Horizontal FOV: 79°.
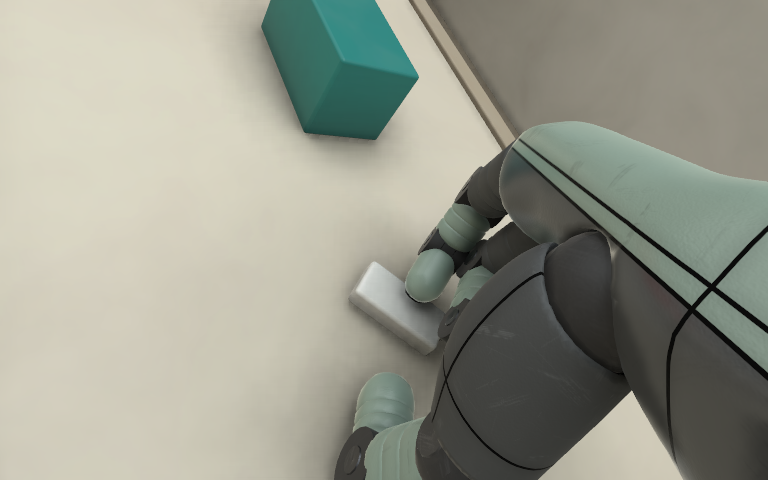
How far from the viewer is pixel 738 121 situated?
153.3cm

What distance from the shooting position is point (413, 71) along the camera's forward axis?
0.811 ft

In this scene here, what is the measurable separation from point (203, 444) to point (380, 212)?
140 millimetres

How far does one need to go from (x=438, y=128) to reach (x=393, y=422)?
0.228m

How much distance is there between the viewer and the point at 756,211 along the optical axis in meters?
0.067

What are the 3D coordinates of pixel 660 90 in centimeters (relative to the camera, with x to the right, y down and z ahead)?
(102.4, -55.3, 171.3)

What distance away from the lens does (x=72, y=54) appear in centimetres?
20.3

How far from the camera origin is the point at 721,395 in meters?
0.059

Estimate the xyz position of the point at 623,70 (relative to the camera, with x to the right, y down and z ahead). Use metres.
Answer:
(0.938, -0.664, 1.813)

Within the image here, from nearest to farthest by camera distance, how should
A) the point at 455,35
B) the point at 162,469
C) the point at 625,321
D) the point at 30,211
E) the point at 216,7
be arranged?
the point at 625,321, the point at 162,469, the point at 30,211, the point at 216,7, the point at 455,35

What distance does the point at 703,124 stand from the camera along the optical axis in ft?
5.288

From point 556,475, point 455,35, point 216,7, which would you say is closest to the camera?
point 556,475

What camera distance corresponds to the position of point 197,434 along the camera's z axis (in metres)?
0.145

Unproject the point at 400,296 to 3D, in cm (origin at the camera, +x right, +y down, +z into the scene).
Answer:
(0.7, 2.5, 20.7)

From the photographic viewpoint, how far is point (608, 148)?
0.345 feet

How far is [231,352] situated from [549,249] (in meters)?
0.118

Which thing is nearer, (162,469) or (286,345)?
(162,469)

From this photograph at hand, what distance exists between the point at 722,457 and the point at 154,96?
0.234 m

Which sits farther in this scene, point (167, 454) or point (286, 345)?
point (286, 345)

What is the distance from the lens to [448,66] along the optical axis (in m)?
0.398

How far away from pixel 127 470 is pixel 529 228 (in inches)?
5.20

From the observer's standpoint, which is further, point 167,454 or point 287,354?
point 287,354

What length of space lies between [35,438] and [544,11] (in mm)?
2362
